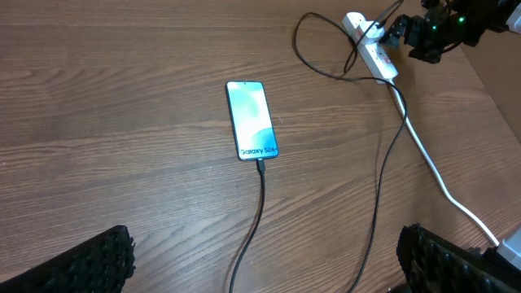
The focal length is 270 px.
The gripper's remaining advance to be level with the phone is 36.2 centimeters.
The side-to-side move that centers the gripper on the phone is 0.9 centimeters to the left.
